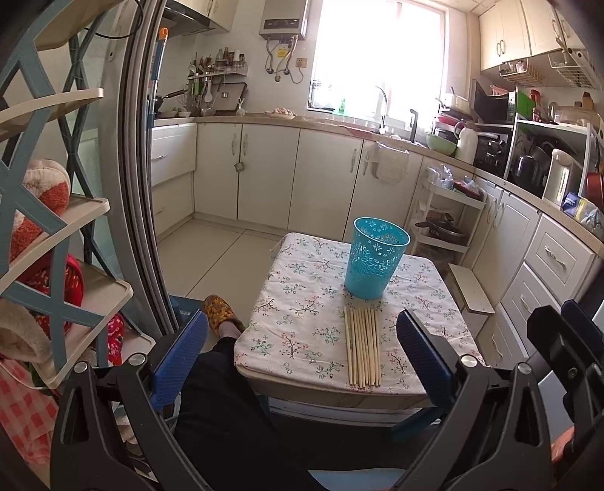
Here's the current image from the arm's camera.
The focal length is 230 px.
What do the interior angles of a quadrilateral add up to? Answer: They add up to 360 degrees.
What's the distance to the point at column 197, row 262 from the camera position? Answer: 1.222 m
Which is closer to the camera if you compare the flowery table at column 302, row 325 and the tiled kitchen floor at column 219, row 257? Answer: The flowery table
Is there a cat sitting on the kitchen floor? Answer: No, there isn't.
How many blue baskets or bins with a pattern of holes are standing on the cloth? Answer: There is one.
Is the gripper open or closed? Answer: Open
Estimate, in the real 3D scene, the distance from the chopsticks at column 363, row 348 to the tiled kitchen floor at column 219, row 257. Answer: 1.089 m
